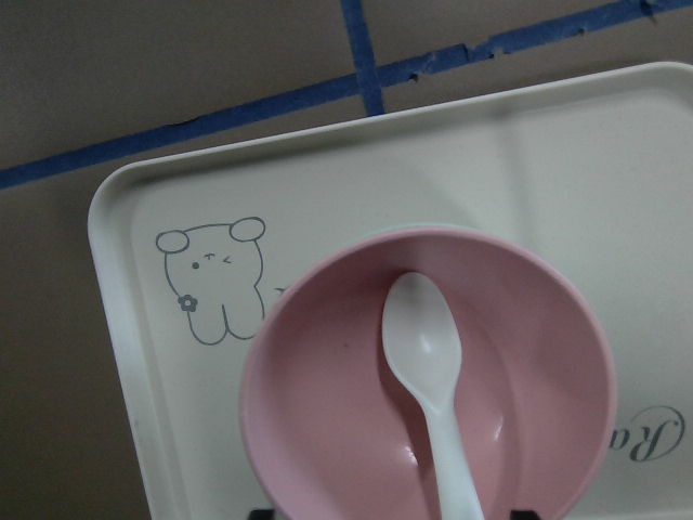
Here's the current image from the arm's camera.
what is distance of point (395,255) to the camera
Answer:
7.6 in
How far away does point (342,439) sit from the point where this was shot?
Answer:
8.8 in
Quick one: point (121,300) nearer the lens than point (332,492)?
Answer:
no
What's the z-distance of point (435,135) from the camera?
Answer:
9.4 in
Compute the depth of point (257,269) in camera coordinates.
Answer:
10.2 in
